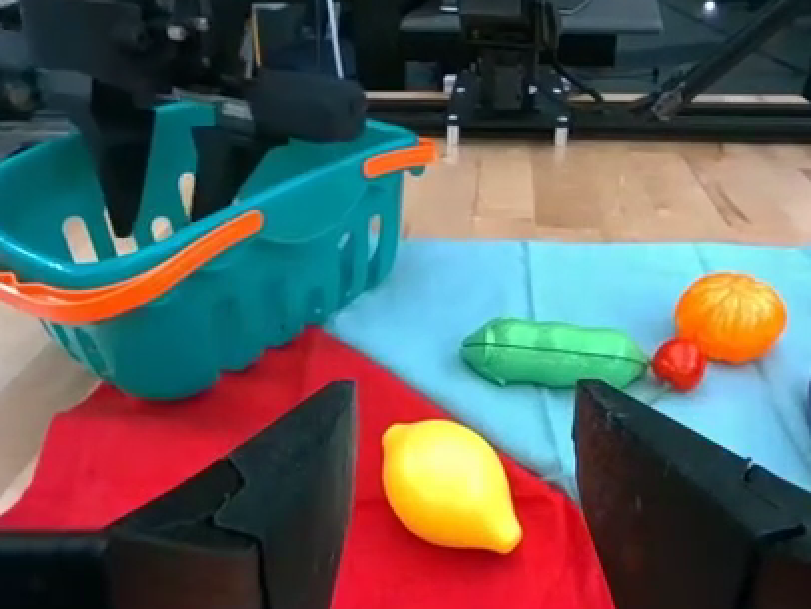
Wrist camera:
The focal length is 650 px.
Query: Should a hand pushing the cucumber toward the gripper rest on its left side, camera's view?
Result: no
Query: Reading the photo row by row from the bottom, which of the cucumber or the yellow fruit at (446, 484) would you reach first?
Result: the yellow fruit
